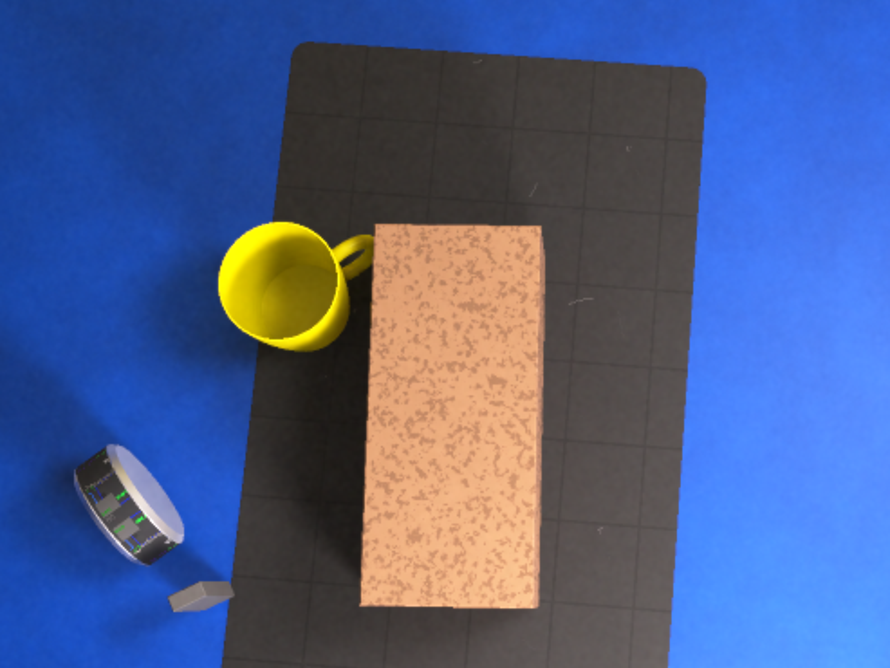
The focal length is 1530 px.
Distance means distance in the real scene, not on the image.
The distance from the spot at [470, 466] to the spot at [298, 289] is 22cm.
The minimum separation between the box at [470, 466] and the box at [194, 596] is 11cm.
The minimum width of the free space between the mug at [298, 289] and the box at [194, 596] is 16cm.
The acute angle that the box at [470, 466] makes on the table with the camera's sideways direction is 88°.
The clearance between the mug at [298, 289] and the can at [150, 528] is 12cm.
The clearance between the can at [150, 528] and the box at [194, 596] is 3cm.
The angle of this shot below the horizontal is 79°.
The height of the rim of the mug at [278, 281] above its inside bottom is 10cm.
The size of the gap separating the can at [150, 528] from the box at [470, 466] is 14cm.
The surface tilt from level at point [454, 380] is 0°.
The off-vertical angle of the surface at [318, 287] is 90°.
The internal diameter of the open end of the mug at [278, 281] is 8cm.
